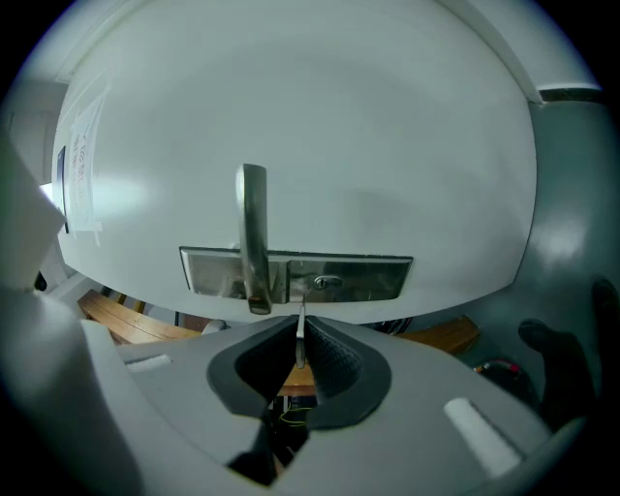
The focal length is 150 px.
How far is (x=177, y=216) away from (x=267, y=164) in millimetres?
136

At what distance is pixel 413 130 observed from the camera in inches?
5.51

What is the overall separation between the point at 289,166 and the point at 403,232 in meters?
0.173

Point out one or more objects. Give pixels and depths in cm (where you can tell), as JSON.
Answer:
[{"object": "thin metal key", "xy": [301, 326]}, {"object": "handle", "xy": [253, 232], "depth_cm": 10.2}, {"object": "plate", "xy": [373, 277], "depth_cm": 19.7}]

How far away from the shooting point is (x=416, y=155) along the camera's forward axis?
0.499ft

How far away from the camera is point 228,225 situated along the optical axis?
0.161 metres

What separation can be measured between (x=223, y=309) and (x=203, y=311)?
0.041m

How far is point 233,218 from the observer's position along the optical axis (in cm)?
15.9

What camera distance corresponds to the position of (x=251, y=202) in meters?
0.094

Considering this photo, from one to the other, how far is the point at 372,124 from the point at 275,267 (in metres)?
0.212

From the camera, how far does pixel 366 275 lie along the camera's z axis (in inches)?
7.64

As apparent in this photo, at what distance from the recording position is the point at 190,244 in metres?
0.164

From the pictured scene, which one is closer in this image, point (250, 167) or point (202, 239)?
point (250, 167)

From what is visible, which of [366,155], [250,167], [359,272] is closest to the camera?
[250,167]

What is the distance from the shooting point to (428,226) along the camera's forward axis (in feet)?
0.613

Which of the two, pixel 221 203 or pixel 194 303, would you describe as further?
pixel 194 303

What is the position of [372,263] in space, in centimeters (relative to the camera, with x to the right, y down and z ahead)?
(8.4, 2.3, 18.8)

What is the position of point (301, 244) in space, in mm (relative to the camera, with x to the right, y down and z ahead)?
(-11, -2, 177)
